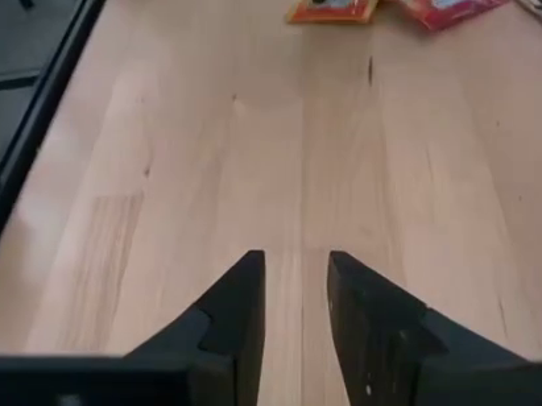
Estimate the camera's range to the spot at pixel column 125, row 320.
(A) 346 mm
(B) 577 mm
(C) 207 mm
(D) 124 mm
C
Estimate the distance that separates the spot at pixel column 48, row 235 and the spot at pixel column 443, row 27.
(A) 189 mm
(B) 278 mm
B
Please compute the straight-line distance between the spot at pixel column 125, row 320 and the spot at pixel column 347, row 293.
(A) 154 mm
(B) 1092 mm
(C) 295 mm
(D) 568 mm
A
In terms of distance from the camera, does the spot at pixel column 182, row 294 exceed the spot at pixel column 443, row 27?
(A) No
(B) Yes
A
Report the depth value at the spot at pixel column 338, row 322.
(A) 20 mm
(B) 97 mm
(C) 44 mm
B
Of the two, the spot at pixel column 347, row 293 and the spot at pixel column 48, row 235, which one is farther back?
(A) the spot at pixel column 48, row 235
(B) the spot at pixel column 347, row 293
A
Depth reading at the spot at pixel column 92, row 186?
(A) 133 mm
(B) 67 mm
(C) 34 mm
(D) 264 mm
D
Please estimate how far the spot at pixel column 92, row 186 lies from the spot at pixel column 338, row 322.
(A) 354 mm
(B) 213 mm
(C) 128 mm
B
